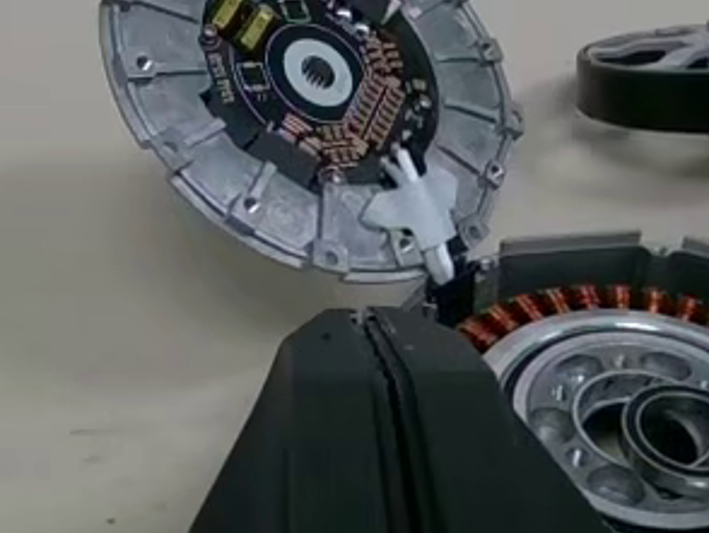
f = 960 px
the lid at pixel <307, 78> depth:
18.1 centimeters
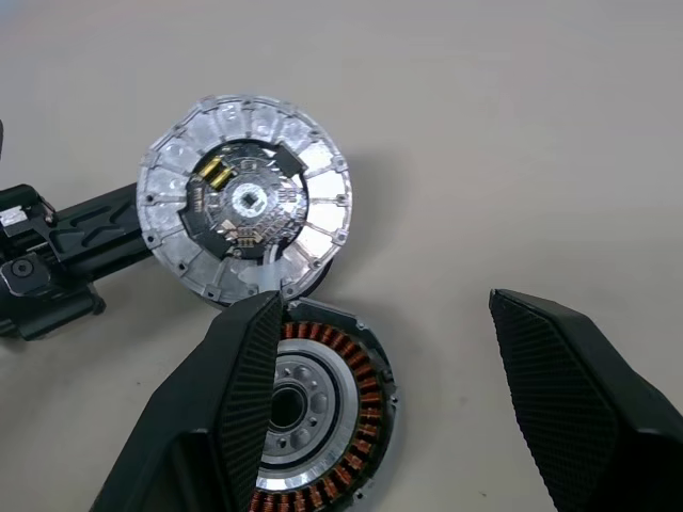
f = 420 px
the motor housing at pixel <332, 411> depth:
15.3 centimeters
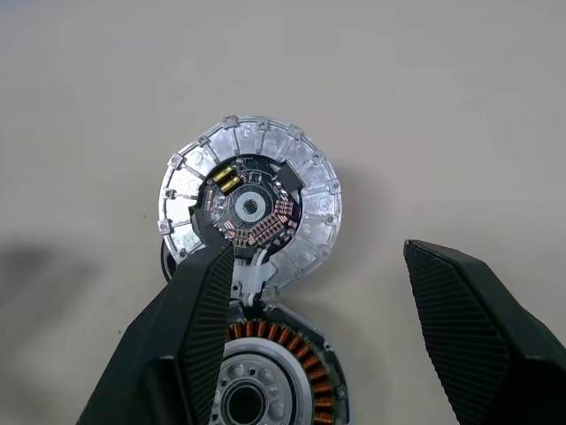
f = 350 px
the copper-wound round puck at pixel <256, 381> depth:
15.2 centimeters
